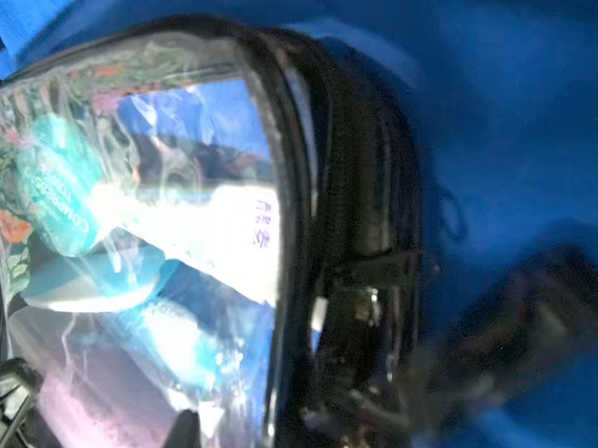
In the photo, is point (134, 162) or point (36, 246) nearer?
point (134, 162)

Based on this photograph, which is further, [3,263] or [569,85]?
[3,263]

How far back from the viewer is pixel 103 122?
0.116 m

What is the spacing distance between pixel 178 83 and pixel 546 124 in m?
0.077

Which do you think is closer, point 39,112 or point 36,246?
point 39,112

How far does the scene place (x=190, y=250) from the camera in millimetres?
105

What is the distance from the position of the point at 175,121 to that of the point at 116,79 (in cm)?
2.6

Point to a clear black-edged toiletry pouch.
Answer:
(151, 224)

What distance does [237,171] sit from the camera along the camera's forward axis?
0.305ft

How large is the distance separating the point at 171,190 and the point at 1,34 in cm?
11.4

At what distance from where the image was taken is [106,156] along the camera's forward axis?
0.120m

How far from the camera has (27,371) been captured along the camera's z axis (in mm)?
130

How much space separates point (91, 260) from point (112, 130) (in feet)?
0.174

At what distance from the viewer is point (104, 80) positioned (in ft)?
0.356

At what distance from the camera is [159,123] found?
10.1 centimetres

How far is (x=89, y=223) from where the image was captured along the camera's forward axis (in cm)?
13.5

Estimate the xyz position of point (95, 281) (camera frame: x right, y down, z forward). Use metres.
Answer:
(-0.076, 0.020, 0.141)

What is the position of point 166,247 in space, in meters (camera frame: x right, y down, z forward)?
(-0.038, 0.006, 0.111)
